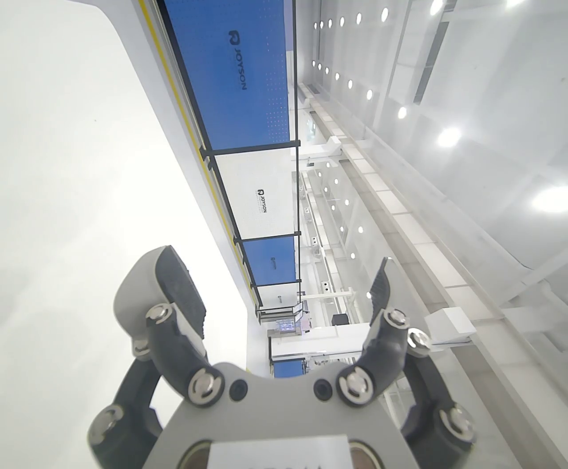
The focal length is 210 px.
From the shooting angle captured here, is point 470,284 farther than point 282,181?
Yes

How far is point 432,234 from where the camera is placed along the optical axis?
4543mm

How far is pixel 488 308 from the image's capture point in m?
3.635

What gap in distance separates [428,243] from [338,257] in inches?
116.12

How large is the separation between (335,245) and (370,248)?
1.408m

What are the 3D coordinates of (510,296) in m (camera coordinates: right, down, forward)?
(3.924, 0.834, 3.302)

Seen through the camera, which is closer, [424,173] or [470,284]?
[470,284]

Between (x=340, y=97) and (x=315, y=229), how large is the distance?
16.479 ft

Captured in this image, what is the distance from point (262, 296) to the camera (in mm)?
4337

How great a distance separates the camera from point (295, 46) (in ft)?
5.418

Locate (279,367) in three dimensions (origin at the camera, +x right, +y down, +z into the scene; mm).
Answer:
(-28, 2792, 4632)

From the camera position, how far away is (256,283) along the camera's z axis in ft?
13.101

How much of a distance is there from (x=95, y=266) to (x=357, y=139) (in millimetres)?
7946

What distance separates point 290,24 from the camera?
154.5 cm

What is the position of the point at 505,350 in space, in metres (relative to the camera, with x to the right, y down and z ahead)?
(3.735, 1.712, 3.176)

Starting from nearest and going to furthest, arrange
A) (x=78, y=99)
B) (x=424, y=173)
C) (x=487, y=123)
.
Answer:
(x=78, y=99) → (x=487, y=123) → (x=424, y=173)

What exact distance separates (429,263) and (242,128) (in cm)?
448.6

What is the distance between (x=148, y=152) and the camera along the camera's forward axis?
34.1 centimetres

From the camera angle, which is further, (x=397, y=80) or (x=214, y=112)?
(x=397, y=80)

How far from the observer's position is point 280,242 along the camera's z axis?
10.378 feet

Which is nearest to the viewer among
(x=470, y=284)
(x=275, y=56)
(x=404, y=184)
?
(x=275, y=56)

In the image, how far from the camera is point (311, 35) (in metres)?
8.156

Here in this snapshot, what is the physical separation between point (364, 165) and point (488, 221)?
135.58 inches
